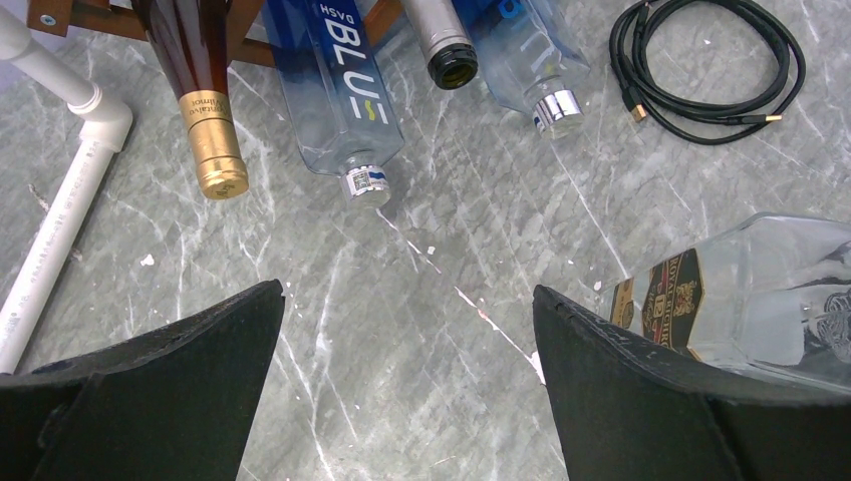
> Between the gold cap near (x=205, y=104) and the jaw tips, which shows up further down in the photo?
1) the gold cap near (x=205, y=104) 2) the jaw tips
2) the jaw tips
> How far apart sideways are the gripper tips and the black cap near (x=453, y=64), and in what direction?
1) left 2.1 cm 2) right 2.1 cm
2) right 2.1 cm
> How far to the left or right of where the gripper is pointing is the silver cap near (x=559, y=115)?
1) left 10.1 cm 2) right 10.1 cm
2) right 10.1 cm
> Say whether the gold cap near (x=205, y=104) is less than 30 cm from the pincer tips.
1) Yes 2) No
1) Yes
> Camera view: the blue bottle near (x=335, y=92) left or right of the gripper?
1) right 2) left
2) left
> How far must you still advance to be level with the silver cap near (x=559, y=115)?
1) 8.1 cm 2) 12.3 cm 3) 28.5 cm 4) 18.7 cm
4) 18.7 cm
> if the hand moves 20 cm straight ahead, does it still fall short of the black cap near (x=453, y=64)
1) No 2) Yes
1) No
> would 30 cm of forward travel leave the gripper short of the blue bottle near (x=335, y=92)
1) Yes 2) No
2) No
